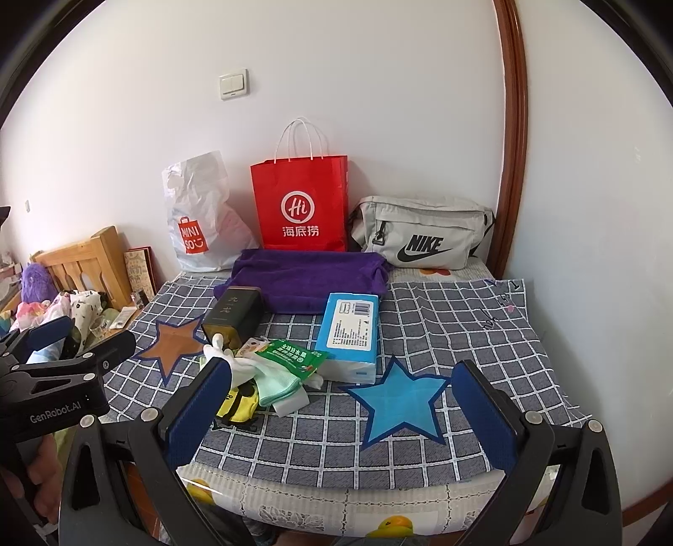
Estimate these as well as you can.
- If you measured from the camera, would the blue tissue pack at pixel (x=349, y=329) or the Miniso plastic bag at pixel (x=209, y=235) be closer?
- the blue tissue pack
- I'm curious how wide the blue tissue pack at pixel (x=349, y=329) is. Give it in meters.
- 0.090 m
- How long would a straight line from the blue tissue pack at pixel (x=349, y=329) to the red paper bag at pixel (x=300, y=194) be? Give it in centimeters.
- 37.4 cm
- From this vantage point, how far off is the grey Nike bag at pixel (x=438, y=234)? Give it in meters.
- 0.614 m
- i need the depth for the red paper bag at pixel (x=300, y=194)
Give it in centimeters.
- 60.3 cm
